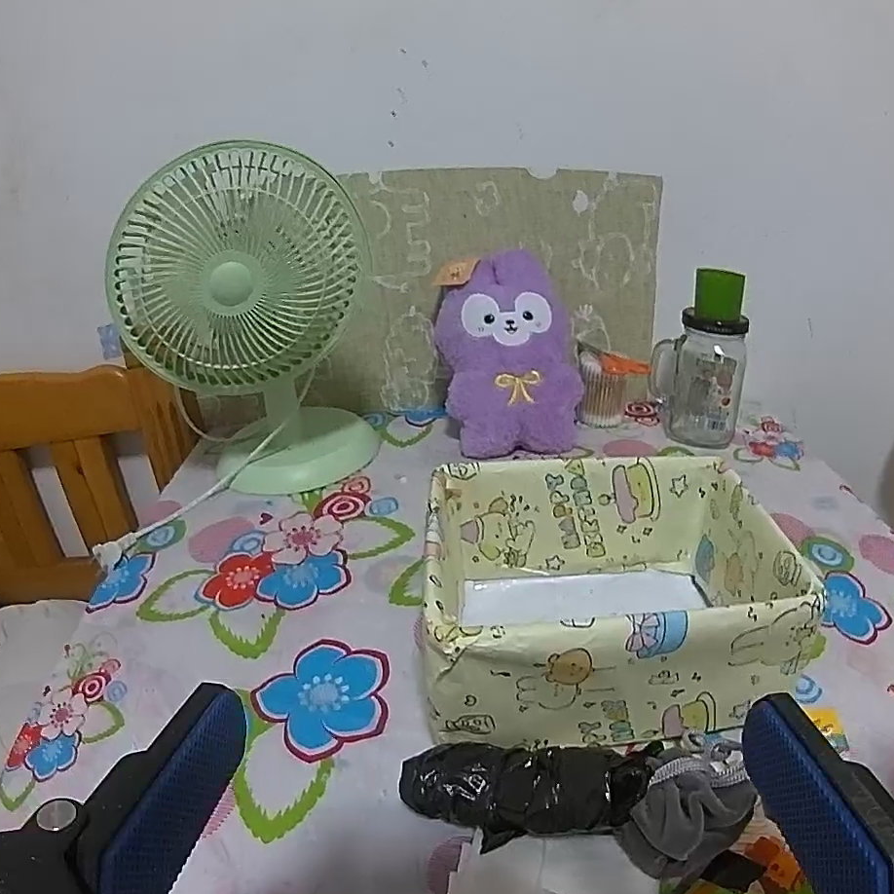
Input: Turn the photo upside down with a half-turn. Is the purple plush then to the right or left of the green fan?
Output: Left
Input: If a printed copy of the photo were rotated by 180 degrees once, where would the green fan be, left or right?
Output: Right
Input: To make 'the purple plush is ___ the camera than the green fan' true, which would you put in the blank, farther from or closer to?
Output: Farther from
